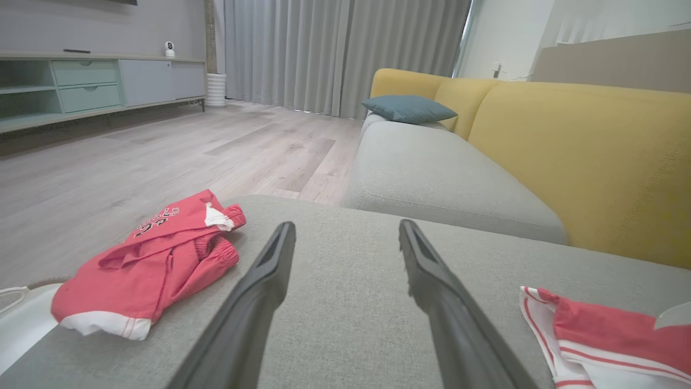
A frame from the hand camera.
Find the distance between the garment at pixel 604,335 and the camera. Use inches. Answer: 9.2
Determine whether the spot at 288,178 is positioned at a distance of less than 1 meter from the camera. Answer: no
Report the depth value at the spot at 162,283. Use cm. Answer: 24.9
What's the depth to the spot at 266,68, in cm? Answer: 352.5
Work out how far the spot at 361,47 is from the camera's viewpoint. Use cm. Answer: 330.5
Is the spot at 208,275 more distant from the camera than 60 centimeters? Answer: no
